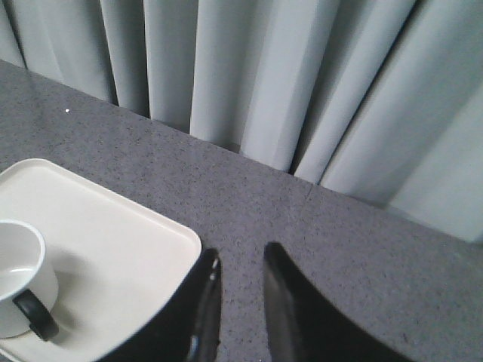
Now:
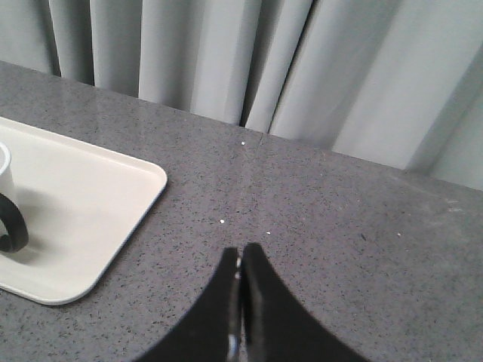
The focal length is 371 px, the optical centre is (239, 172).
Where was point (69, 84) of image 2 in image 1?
[125, 116]
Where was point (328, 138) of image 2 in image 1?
[387, 193]
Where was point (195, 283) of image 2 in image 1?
out of view
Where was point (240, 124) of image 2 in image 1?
[289, 170]
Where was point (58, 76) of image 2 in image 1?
[115, 105]
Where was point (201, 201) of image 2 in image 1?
[233, 276]
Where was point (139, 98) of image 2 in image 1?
[190, 134]
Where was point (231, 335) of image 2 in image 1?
on the gripper
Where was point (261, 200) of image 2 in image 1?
hidden
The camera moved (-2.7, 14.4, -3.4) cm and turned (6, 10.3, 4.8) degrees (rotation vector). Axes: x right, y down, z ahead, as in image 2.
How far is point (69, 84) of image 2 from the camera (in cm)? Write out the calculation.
Match in image 1: (125, 116)
Lens distortion: small
Corrected for the turn = (125, 116) rotated by (-6, -10.3, -4.8) degrees = (45, 166)
Parallax in y = 166 − 84 = 82 px
Pixels from centre = 166 − 172 = -6 px
Depth = (focal length × move down − pixels from centre × move ahead) ÷ parallax = (371 × 14.4 − (-6) × (-3.4)) ÷ 82 = (5342.4 − 20.4) ÷ 82 = 5322 ÷ 82 = 64.9 cm
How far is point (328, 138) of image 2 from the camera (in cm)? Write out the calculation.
Match in image 1: (387, 193)
Lens distortion: small
Corrected for the turn = (387, 193) rotated by (-6, -10.3, -4.8) degrees = (318, 221)
Parallax in y = 221 − 138 = 83 px
Pixels from centre = 221 − 172 = 49 px
Depth = (focal length × move down − pixels from centre × move ahead) ÷ parallax = (371 × 14.4 − 49 × (-3.4)) ÷ 83 = (5342.4 − (-166.6)) ÷ 83 = 5509 ÷ 83 = 66.4 cm
